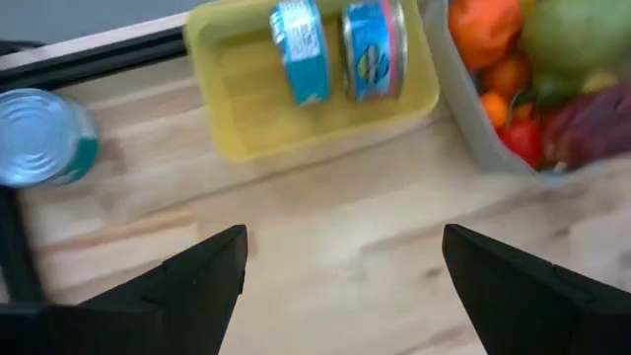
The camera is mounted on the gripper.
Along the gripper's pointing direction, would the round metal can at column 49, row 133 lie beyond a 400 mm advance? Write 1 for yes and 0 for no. 0
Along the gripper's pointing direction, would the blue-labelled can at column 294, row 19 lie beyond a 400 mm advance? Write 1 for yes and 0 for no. 0
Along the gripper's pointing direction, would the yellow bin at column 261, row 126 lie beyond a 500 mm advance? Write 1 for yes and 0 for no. 0
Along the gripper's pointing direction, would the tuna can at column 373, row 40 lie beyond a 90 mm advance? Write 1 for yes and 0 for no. 1
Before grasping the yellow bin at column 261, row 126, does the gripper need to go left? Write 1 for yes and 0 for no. 1
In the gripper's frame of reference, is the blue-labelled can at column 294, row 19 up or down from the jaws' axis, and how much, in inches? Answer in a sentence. The gripper's vertical error to the blue-labelled can at column 294, row 19, expressed in its own frame, is 3.4 in up.
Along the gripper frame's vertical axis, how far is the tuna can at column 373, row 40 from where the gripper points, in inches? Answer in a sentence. The up/down offset of the tuna can at column 373, row 40 from the tool axis, in the gripper's frame, is 2.8 in up.
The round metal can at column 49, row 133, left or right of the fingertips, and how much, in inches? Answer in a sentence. Centering the tool tip on the round metal can at column 49, row 133 calls for a sideways translation of 9.5 in left.
